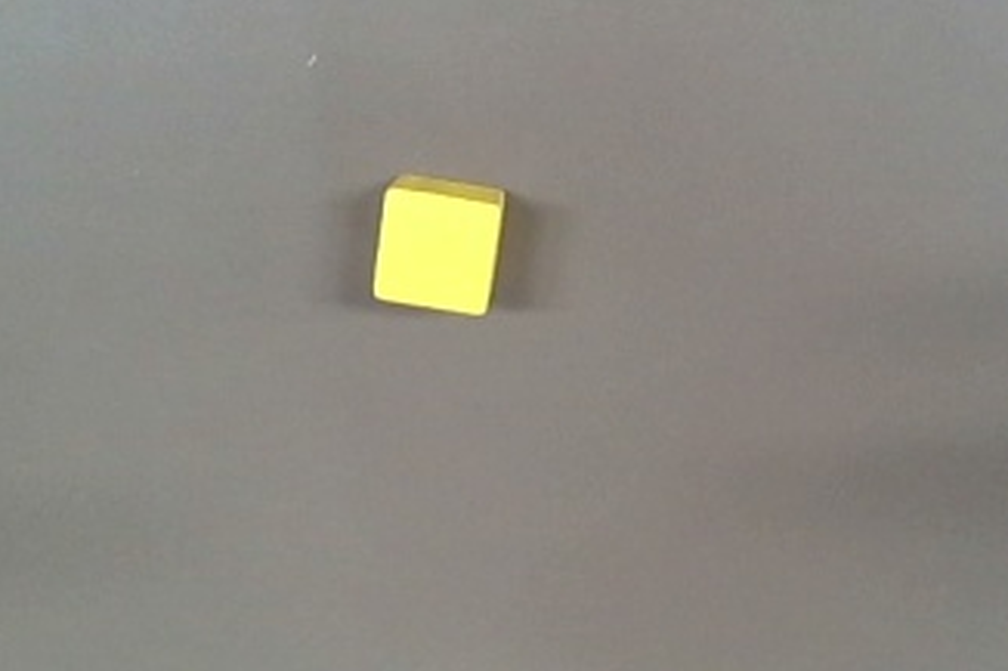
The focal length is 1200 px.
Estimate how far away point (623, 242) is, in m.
0.56
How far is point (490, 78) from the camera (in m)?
0.54
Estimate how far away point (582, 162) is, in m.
0.55
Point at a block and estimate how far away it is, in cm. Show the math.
Position in the image: (440, 227)
Edges: (430, 307), (448, 181)
Span in the image = √((448 − 430)² + (307 − 181)²) = 127 px
Physical span ≈ 5.4 cm
Depth = focal length × physical span / span in the image = 1200 × 5.4 / 127 = 51.0 cm
